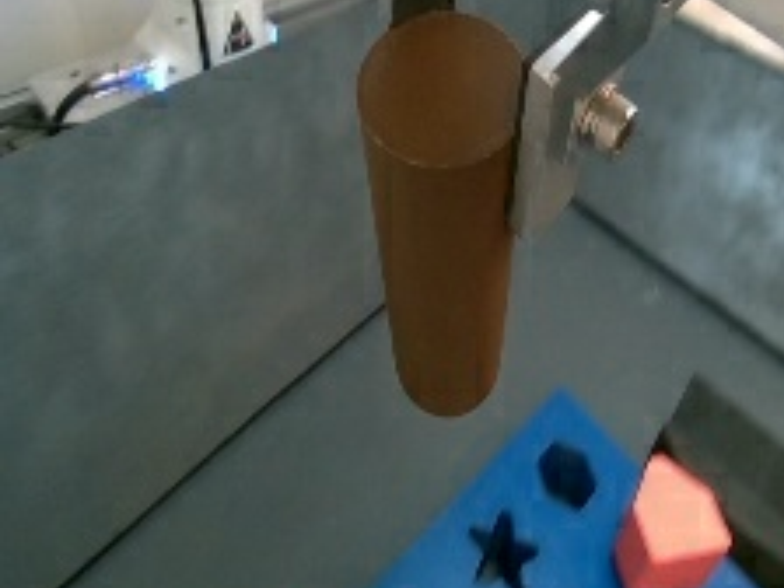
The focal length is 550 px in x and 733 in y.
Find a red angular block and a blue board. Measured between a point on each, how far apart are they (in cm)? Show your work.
Red angular block: pixel (673, 537), depth ≈ 31.7 cm
Blue board: pixel (540, 530), depth ≈ 36.6 cm
Gap in the image plane ≈ 7.0 cm
Depth gap = 36.6 - 31.7 = 4.9 cm
Distance = √(gap in the image plane² + depth gap²) = √(7.0² + 4.9²) = 8.5 cm
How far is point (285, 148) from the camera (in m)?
0.480
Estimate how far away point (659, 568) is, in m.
0.314
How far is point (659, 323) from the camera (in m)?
0.567
